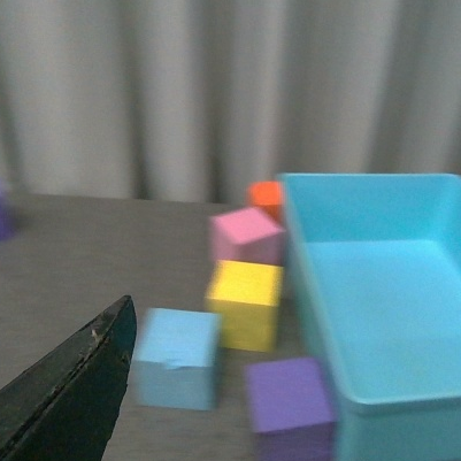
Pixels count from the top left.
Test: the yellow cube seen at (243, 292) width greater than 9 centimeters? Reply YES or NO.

NO.

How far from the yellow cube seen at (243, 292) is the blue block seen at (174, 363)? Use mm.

About 92 millimeters, straight-line.

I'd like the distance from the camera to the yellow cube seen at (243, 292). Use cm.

Close to 42.1 centimeters.

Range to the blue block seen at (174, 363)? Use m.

Close to 0.357 meters.

